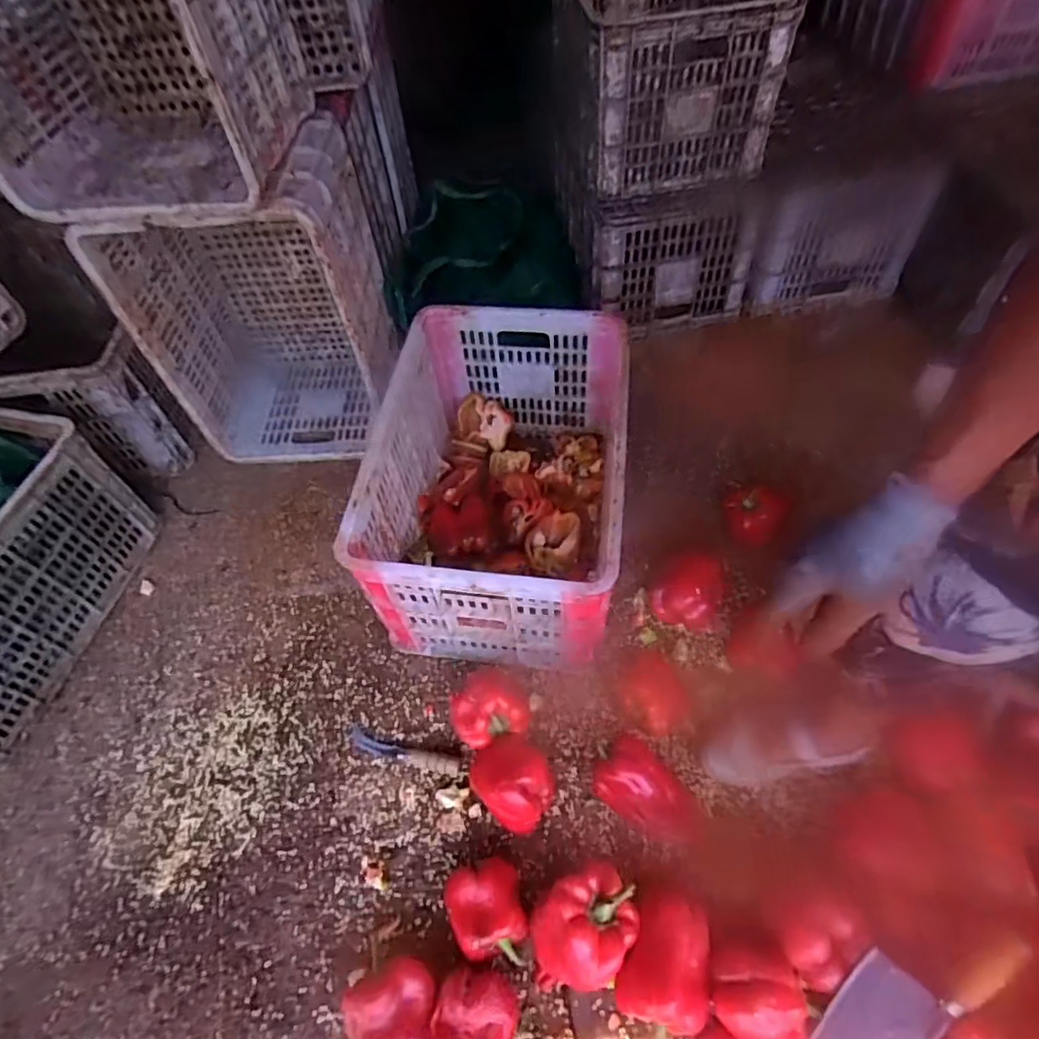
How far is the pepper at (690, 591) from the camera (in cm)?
94.5
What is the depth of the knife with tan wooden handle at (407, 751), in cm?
89.7
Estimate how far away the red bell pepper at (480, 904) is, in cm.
74.7
